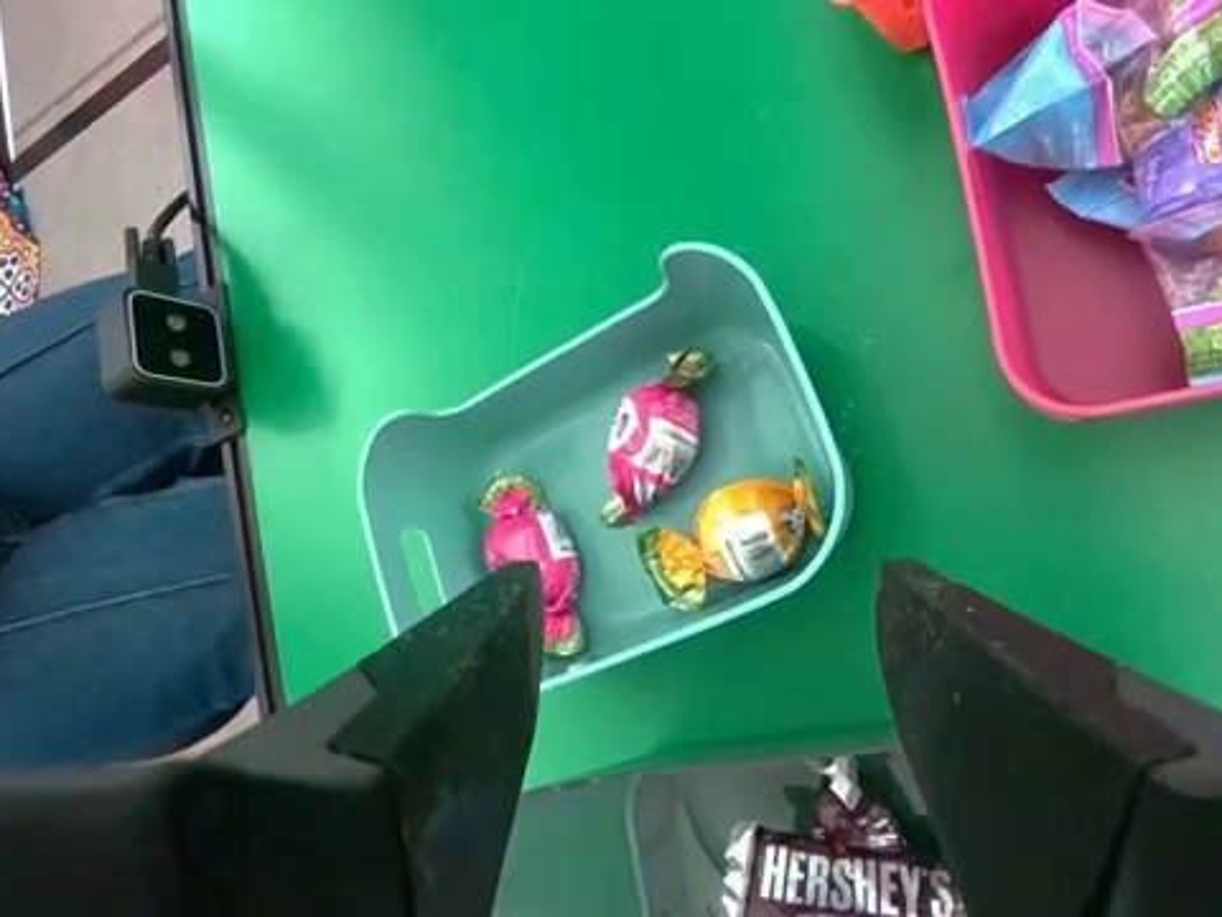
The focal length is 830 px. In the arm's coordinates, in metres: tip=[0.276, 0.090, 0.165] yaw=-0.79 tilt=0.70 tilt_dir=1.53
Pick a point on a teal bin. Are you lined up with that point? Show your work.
Teal bin: pixel (400, 459)
Going straight down, the gripper lands at: (941, 580)
Offset right in the picture ≈ -0.169 m
Offset up in the picture ≈ 0.041 m
Picture right, in the arm's axes = (cos(yaw), sin(yaw)) = (cos(-0.79), sin(-0.79)) = (0.704, -0.710)
Picture up, in the arm's axes = (-sin(yaw), cos(yaw)) = (0.710, 0.704)
Move = offset right × picture right + offset up × picture up = -0.169 × (0.704, -0.710) + 0.041 × (0.710, 0.704) = (-0.090, 0.149) m
New position = tip + move = (0.276, 0.090) + (-0.090, 0.149) = (0.186, 0.239) m
Distance to move = √((-0.090)² + 0.149²) = 0.174 m
Lined up (within 0.02 m)? 0.174 ≥ 0.02, so no
